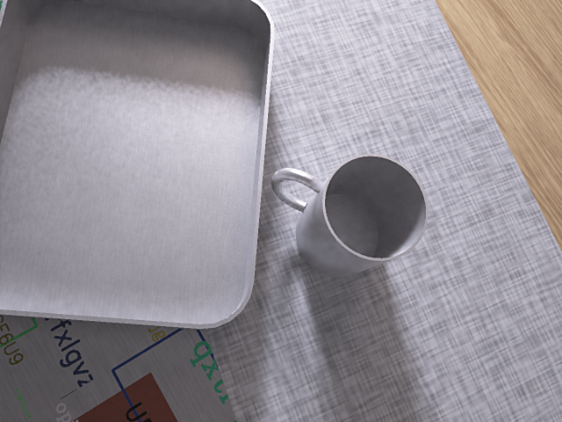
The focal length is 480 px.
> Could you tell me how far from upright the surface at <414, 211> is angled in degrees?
0 degrees
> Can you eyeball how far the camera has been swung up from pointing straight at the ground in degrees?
17 degrees
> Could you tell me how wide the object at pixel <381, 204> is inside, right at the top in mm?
82 mm
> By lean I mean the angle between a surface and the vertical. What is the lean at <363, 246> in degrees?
90 degrees
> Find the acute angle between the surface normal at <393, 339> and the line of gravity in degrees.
0 degrees
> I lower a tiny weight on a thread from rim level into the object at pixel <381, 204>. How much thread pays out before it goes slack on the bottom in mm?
103 mm
